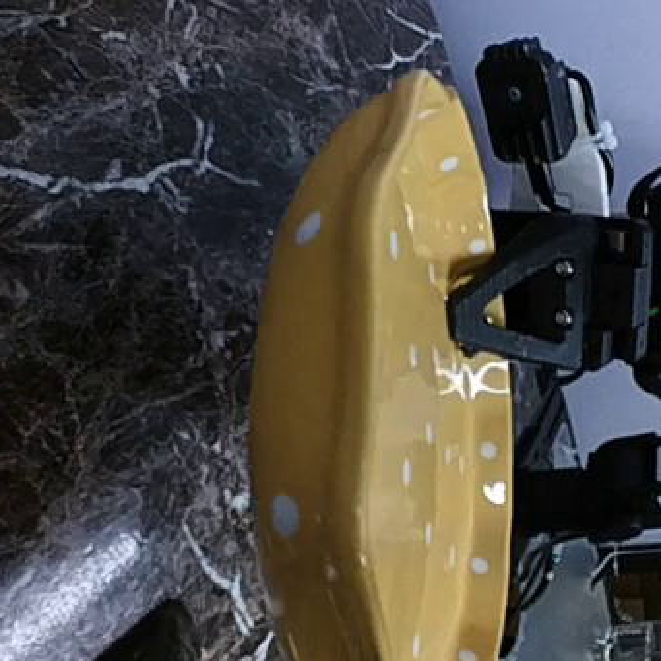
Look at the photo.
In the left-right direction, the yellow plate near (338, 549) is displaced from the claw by 0.6 in to the left.
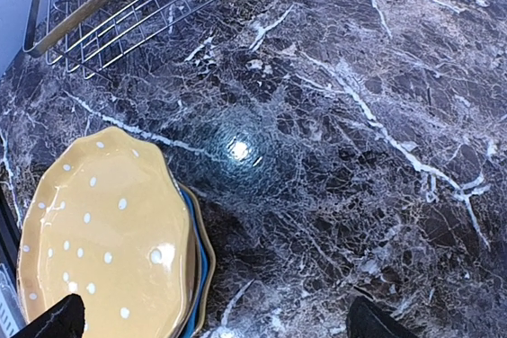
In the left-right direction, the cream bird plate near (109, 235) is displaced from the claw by 3.1 in to the left.
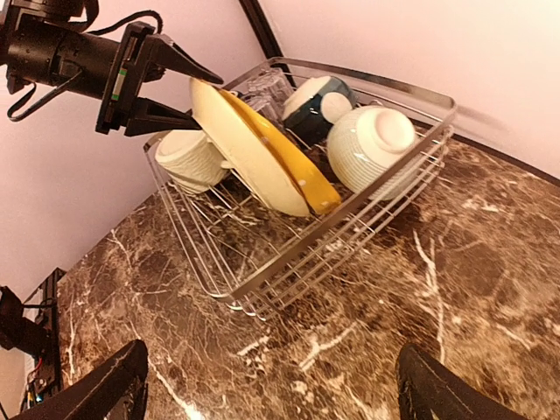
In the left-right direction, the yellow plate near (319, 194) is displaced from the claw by 1.6 in to the right.
